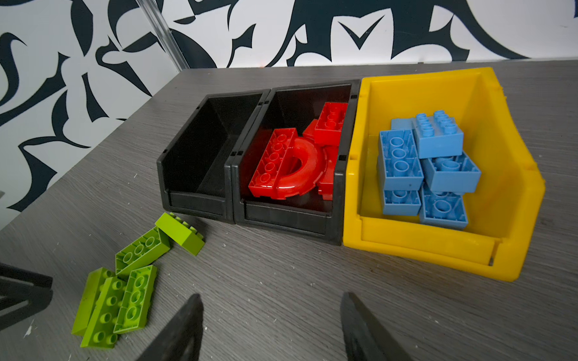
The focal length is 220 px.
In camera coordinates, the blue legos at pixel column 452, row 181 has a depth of 19.6 centimetres.
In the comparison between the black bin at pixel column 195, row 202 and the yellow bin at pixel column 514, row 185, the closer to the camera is the yellow bin.
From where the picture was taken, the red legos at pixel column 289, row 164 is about 27.2 centimetres away.
